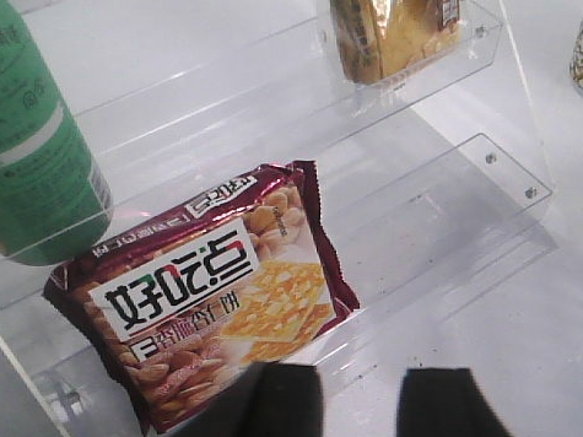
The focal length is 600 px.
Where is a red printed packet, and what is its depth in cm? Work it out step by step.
Position in the image: (221, 285)
Edges: (100, 355), (323, 230)
Apparent size = √((323 − 100)² + (355 − 230)²) = 256 px
Physical size ≈ 13.3 cm
Distance from the camera = focal length × physical size / apparent size = 600 × 13.3 / 256 = 31.2 cm
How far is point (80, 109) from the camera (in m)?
0.536
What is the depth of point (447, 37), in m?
0.383
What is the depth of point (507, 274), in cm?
43.9
